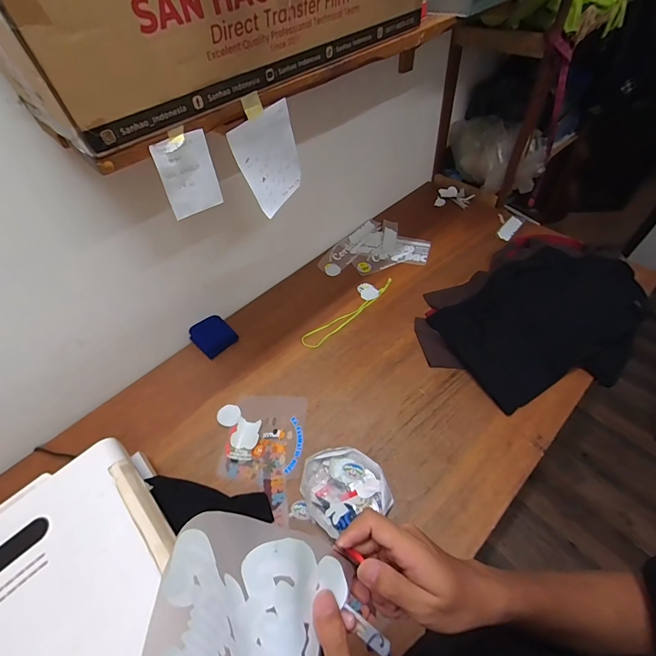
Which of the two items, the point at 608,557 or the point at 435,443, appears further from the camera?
the point at 608,557

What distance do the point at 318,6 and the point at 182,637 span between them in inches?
29.27

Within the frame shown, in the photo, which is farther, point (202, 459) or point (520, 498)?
point (520, 498)

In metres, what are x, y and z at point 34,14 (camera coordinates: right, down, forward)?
(-0.268, -0.286, 0.311)

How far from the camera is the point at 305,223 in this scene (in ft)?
4.003

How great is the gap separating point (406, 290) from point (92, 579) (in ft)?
3.321

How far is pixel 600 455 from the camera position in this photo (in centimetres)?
155.4

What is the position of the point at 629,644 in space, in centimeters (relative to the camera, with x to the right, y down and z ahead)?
(26.9, 28.2, 30.4)

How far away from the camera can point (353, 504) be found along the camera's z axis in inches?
29.07

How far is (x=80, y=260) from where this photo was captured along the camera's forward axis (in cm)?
84.8

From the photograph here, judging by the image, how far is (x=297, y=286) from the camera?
1189mm

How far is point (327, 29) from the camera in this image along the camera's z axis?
20.11 inches

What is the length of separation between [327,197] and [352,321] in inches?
20.12

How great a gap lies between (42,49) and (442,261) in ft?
3.619

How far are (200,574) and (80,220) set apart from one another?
0.877 meters

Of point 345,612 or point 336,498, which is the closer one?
point 345,612

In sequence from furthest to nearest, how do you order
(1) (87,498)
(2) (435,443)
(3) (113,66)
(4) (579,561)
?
(4) (579,561) → (2) (435,443) → (1) (87,498) → (3) (113,66)

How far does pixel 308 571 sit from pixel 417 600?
0.282ft

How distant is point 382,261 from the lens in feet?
3.998

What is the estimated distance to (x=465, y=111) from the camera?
4.409 ft

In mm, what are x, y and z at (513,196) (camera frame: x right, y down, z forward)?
(1080, -763, 1984)

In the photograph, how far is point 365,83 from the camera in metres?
1.236

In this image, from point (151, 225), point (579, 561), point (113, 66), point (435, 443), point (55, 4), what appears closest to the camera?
point (55, 4)
